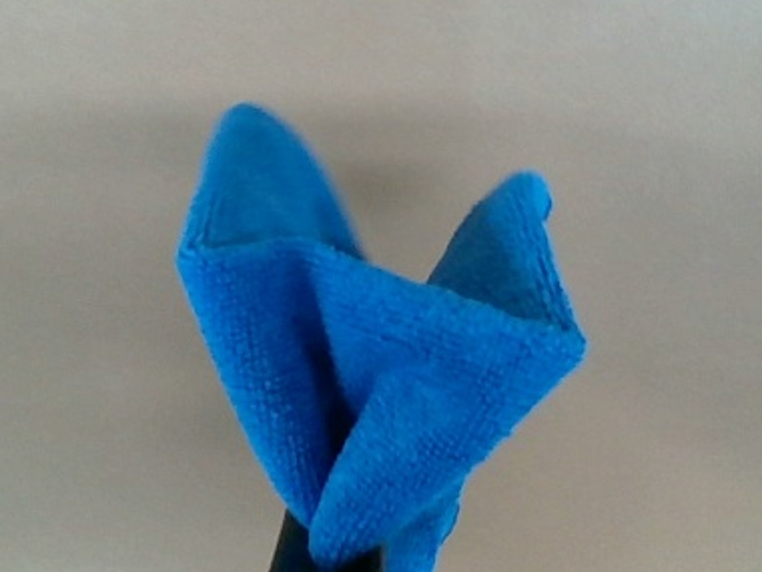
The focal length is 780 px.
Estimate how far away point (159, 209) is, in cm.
43.3
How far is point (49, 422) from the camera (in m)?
0.49
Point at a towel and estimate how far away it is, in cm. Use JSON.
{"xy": [373, 382], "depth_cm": 14.4}
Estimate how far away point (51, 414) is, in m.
0.49
